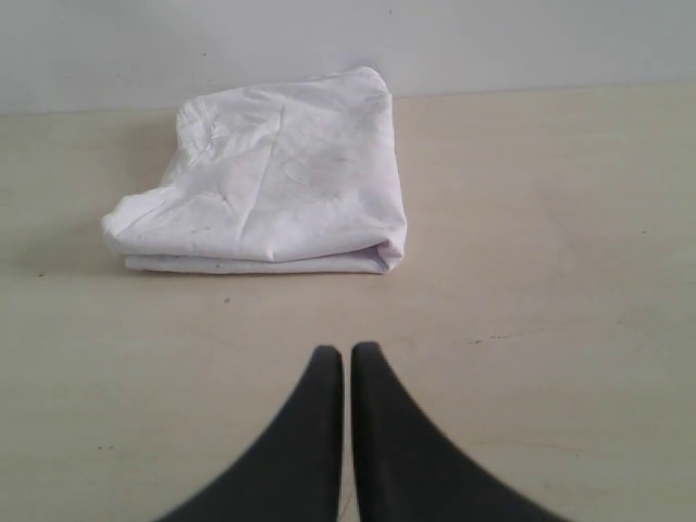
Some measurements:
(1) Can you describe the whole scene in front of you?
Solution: A folded, wrinkled piece of white fabric lies on a light wooden surface, near a pale wall or panel at the back. The dark, tapered fingers of my gripper reach in from the bottom of the view. The rest of the surface is clear apart from a few small marks.
(2) Work out how far the spot at (651, 400) is from the camera's viewpoint. Round it.
Solution: 30 cm
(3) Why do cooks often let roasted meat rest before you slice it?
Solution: Resting helps the meat keep more of its juices when it's cut.
(4) In this image, is the spot at (260, 479) over 20 cm away from the camera?
Solution: no
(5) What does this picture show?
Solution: It shows a crumpled, folded white cloth on a pale wooden surface, with two dark gripper fingers in the foreground.
(6) The spot at (597, 19) or the spot at (184, 454), farther from camera?
Solution: the spot at (597, 19)
(7) What is the depth value of the point at (266, 179)? Round it.
Solution: 47 cm
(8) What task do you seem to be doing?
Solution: I seem to be handling or folding a piece of fabric, though I'm not holding it right now.
